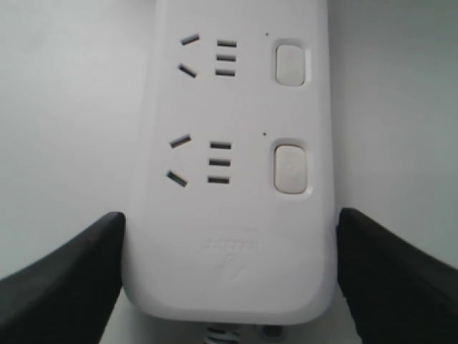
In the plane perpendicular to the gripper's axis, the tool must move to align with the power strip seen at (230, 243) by 1 mm to the left and 8 mm up.
